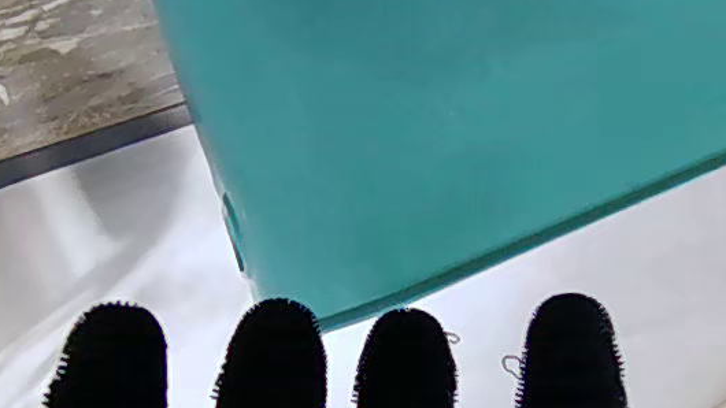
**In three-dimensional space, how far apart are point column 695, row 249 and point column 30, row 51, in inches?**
23.9 inches

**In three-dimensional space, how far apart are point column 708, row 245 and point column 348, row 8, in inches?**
23.8 inches

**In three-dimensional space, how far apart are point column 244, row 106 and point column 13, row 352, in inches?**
15.2 inches

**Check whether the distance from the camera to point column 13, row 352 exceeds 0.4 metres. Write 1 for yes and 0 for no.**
1

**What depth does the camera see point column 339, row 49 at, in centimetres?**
23.1 centimetres

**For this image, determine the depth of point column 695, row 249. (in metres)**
0.714 metres

